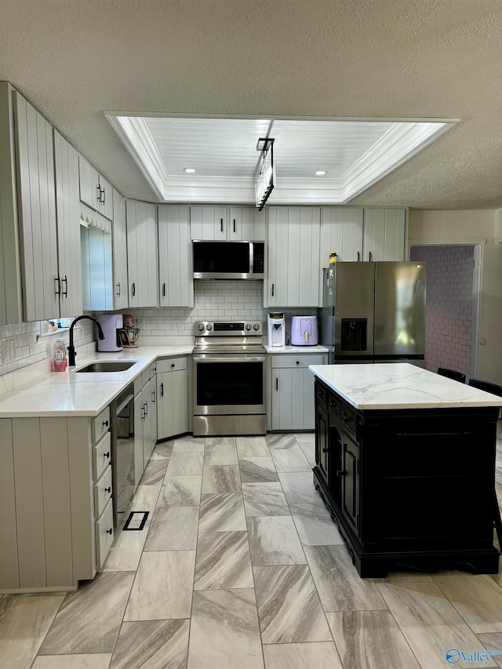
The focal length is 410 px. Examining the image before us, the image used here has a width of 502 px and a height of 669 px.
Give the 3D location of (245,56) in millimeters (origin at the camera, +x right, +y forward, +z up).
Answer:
(-24, 1679, 1140)

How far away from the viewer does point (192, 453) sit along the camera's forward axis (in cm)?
380

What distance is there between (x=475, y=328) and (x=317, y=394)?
2873 mm

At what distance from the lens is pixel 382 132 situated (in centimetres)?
294

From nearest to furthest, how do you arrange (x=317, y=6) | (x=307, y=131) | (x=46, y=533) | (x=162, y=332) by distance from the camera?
(x=317, y=6), (x=46, y=533), (x=307, y=131), (x=162, y=332)

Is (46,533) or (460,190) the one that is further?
(460,190)

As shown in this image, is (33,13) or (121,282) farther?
(121,282)

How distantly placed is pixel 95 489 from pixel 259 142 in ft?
8.57

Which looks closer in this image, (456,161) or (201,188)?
(456,161)

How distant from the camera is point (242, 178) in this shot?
13.5ft

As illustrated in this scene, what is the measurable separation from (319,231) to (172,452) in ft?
8.92

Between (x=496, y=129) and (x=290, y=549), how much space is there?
8.87ft

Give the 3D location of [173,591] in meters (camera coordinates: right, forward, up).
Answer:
(-0.37, 1.97, -1.24)

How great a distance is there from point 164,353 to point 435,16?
3.20m

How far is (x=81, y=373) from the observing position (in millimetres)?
2828

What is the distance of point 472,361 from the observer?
4867mm

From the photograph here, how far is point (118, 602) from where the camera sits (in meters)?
1.89

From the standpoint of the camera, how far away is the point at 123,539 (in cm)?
241

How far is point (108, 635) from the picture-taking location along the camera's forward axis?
5.58 ft

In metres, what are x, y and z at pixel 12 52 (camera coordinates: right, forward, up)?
(-0.95, 1.63, 1.13)

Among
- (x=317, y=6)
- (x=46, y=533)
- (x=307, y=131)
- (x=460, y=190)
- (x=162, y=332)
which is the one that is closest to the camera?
(x=317, y=6)

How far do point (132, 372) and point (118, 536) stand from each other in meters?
1.01

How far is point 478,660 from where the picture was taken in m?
1.58
